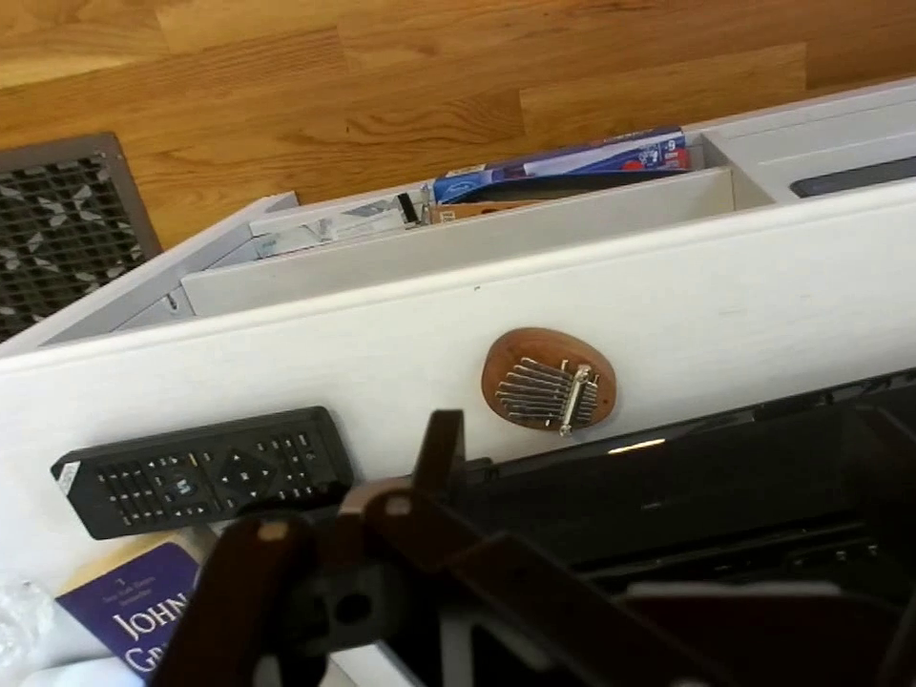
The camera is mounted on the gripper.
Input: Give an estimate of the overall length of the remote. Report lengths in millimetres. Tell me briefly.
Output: In real life, the remote is about 160 millimeters long.
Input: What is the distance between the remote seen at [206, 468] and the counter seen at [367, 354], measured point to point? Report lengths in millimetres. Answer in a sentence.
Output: A straight line from the remote to the counter would be 110 millimeters long.
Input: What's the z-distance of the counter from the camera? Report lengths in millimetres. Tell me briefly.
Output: The counter is at a depth of 374 millimeters.
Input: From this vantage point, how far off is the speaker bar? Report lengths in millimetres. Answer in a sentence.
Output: The speaker bar appears at a camera distance of 318 millimeters.
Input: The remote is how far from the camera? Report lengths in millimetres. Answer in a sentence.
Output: Along the camera's viewing axis, the remote is 383 millimeters out.
